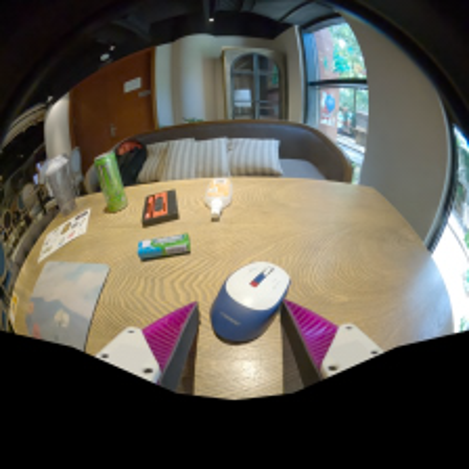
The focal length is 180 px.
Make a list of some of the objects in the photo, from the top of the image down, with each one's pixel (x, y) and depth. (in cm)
striped pillow: [158, 151], 122.4 cm
brown sofa: [304, 151], 118.6 cm
black backpack: [132, 153], 119.7 cm
striped pillow: [248, 155], 106.8 cm
striped pillow: [189, 158], 108.7 cm
green can: [105, 166], 32.0 cm
clear plastic bottle: [218, 193], 37.7 cm
black and orange cassette: [160, 208], 36.1 cm

